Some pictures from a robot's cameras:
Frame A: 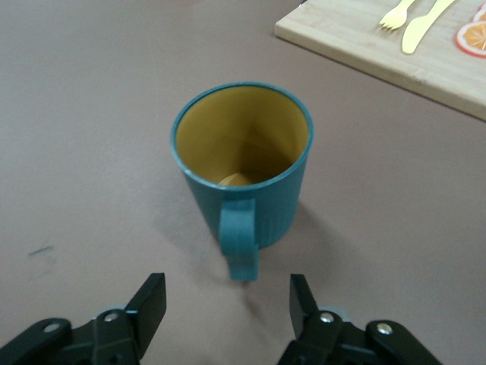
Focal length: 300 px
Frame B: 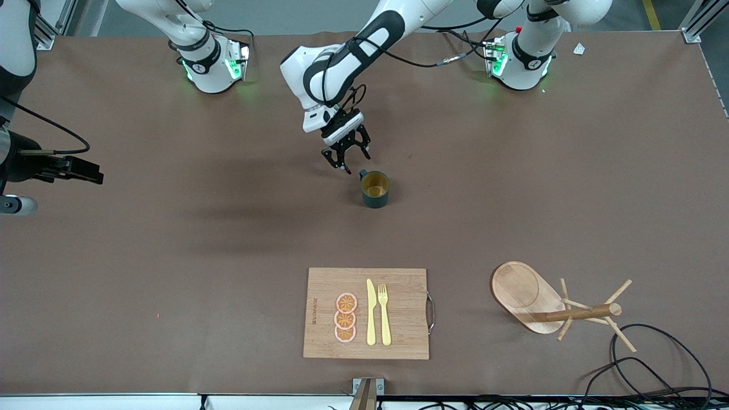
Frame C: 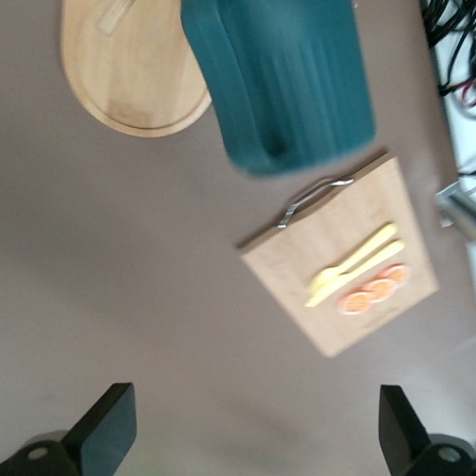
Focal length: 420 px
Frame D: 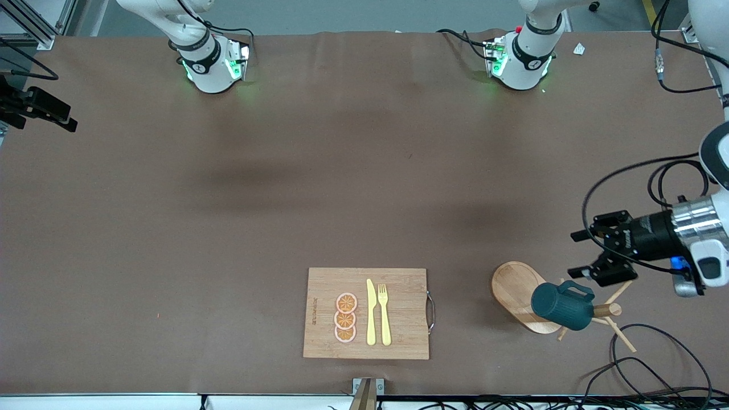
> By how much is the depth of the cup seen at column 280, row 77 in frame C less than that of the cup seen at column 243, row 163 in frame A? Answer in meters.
0.082 m
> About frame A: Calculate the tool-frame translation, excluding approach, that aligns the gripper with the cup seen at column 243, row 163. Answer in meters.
right by 0.008 m, up by 0.073 m
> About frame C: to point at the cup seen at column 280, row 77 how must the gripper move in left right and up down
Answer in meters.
right by 0.009 m, up by 0.135 m
